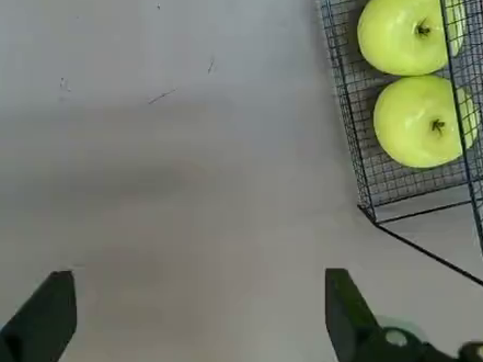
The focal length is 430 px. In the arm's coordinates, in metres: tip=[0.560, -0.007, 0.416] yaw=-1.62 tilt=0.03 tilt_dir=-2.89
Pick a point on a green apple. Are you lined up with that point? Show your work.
Green apple: at (402, 38)
Spot straight below the gripper: (218, 119)
Gap right in the image ≈ 0.195 m
Gap up in the image ≈ 0.098 m
Image right, in the arm's axes = (cos(yaw), sin(yaw)) = (cos(-1.62), sin(-1.62)) = (-0.049, -0.999)
Image up, in the arm's axes = (-sin(yaw), cos(yaw)) = (0.999, -0.049)
Move = gap right × image right + gap up × image up = 0.195 × (-0.049, -0.999) + 0.098 × (0.999, -0.049) = (0.088, -0.200) m
New position = tip + move = (0.560, -0.007) + (0.088, -0.200) = (0.648, -0.207) m
Distance to move = √(0.088² + (-0.200)²) = 0.219 m
Lined up (within 0.02 m)? 0.219 ≥ 0.02, so no
